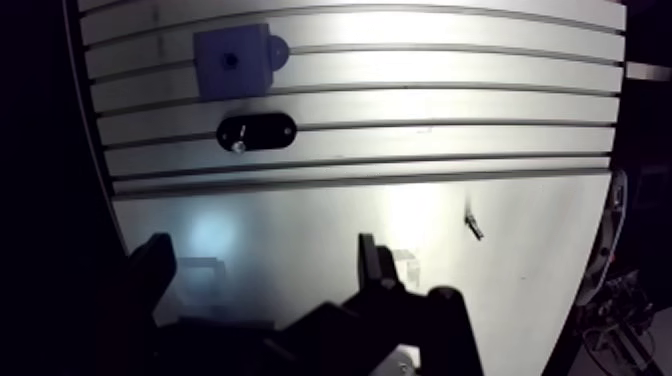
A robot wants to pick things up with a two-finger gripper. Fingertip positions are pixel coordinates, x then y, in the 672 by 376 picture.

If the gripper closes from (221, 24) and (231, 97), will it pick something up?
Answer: Yes

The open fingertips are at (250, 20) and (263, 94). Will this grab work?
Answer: Yes

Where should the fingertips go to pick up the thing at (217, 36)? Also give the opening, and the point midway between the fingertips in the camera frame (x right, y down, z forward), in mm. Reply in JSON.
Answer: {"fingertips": [[235, 97], [237, 21]], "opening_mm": 90, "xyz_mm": [-109, -158, 408]}

